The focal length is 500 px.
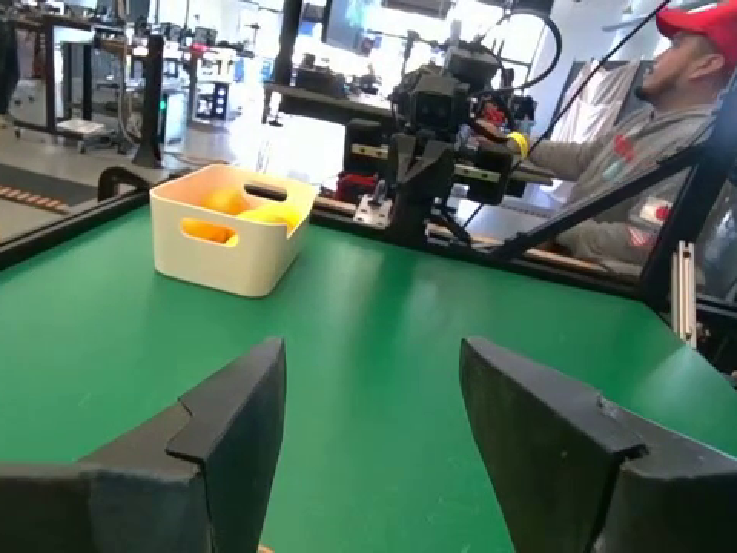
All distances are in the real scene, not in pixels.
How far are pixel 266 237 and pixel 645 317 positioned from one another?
538 mm

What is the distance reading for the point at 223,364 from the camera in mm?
388

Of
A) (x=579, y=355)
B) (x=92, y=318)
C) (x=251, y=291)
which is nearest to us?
(x=92, y=318)

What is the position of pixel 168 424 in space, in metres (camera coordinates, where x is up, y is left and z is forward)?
(-0.020, 0.027, 0.065)

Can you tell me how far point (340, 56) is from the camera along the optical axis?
130.9 centimetres

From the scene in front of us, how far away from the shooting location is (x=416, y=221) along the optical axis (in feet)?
2.433

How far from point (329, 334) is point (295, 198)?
0.208m

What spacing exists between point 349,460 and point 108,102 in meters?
4.916

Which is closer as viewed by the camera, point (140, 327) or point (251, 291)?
point (140, 327)

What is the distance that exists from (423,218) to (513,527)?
669mm

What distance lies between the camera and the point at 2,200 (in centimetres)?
273.0

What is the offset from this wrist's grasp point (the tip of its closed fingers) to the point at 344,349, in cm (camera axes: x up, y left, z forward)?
(-4.6, 2.4, 34.3)

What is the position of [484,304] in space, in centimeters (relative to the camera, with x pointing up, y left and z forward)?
(-3.5, -14.0, 62.1)

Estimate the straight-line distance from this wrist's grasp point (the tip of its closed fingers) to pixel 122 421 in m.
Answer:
0.265

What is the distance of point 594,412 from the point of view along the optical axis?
73 millimetres

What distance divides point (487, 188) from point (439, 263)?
19.3 cm

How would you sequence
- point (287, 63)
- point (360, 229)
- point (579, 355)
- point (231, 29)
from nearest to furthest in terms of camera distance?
point (579, 355), point (360, 229), point (287, 63), point (231, 29)

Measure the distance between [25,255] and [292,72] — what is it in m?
0.965

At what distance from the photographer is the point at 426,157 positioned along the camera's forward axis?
1.755 ft

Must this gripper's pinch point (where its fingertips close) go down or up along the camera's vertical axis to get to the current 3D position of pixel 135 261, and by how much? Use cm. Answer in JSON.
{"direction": "up", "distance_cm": 3.6}

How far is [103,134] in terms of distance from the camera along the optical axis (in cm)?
405.5

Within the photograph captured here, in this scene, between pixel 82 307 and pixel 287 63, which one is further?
pixel 287 63

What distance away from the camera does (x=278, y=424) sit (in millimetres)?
95

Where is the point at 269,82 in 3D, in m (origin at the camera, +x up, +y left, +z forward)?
(0.506, 0.260, 1.283)

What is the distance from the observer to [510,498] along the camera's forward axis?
0.282 feet

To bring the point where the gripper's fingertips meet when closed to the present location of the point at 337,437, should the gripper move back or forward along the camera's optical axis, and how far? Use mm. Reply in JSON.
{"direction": "forward", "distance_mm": 233}

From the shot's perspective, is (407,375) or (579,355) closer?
(407,375)
